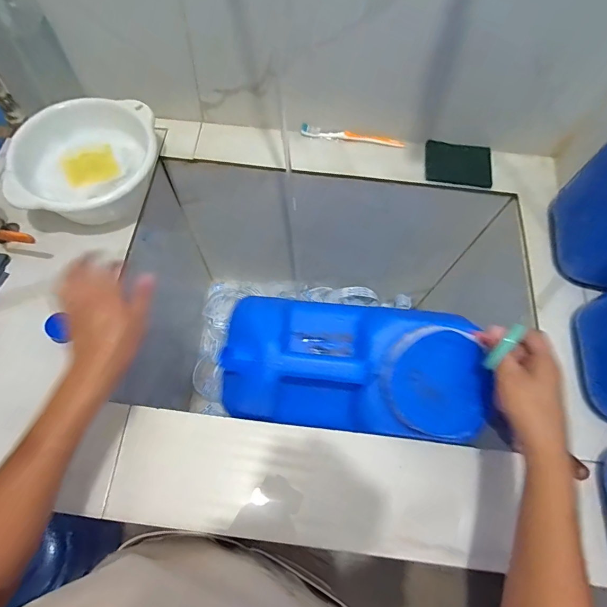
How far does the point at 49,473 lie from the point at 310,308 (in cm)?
34.7

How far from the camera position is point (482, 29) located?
54.9 cm

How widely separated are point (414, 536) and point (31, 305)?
0.586 metres

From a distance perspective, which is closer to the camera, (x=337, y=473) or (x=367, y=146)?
(x=337, y=473)

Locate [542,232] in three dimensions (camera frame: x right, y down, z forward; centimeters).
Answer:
(36.3, -10.5, 64.2)

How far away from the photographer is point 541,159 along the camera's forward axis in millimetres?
693

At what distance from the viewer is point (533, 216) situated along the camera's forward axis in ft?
2.138

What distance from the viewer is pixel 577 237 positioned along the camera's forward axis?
563 mm

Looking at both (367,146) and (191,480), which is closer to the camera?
(191,480)

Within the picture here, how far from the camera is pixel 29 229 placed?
586 mm

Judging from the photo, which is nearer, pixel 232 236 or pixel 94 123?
pixel 94 123

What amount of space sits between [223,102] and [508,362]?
1.877ft

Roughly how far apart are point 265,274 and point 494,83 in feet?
1.861

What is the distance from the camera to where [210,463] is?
452 mm

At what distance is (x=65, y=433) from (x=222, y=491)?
18.6 centimetres

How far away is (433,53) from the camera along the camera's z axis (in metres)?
0.576

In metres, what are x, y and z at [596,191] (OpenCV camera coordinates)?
(0.361, -0.137, 0.529)

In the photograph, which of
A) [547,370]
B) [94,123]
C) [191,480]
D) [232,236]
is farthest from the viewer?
[232,236]

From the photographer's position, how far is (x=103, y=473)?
43.6cm

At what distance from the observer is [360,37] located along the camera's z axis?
586 mm

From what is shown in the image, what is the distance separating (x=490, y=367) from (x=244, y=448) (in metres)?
0.284

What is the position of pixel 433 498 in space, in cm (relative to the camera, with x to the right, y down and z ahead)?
(14.9, 22.9, 46.1)

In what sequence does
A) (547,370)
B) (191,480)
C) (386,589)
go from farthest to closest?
(386,589) → (191,480) → (547,370)
